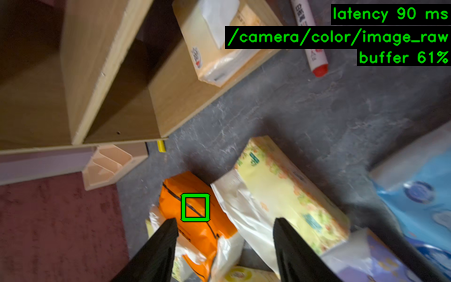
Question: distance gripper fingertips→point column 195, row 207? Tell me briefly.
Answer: Measured from the fingertips, point column 195, row 207 is 16.1 cm away.

